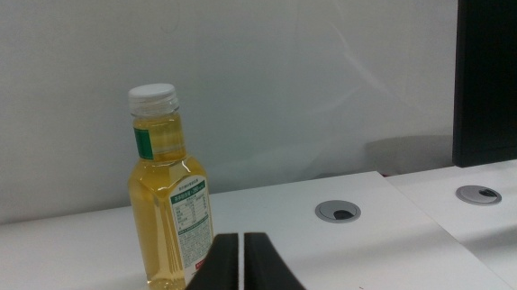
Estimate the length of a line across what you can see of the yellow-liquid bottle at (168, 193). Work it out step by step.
Actual size ≈ 6.8 cm
Opposite edges: (130, 197), (208, 189)
Size in the image = √((208 - 130)² + (197 - 189)²) = 78 px
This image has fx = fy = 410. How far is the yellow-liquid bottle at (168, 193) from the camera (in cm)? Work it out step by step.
Distance = focal length · actual size / size in the image = 410 · 6.8 / 78 = 35.7 cm
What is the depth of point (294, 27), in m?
0.56
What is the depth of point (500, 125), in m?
0.42
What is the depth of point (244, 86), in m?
0.58
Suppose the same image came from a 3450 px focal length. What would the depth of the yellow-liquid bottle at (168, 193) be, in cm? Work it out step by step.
Distance = focal length · actual size / size in the image = 3450 · 6.8 / 78 = 300.8 cm
